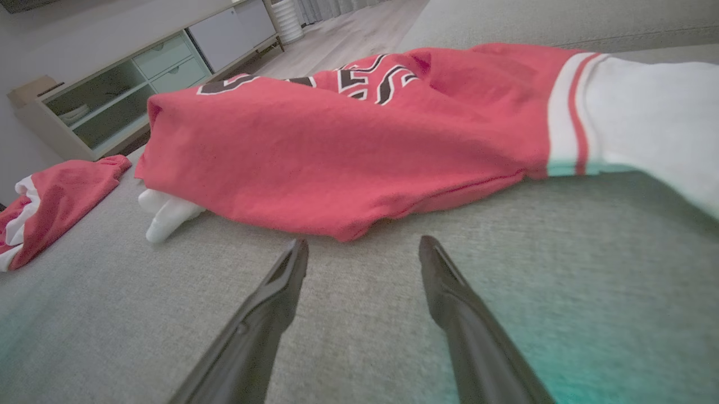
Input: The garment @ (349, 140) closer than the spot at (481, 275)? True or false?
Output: false
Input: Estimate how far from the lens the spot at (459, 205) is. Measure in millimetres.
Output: about 127 millimetres
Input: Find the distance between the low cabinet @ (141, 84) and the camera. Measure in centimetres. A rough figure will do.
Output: about 163 centimetres
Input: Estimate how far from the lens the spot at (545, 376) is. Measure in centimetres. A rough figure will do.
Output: about 8 centimetres
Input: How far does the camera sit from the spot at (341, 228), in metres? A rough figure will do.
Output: about 0.13 metres
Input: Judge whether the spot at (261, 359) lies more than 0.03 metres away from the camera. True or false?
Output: true
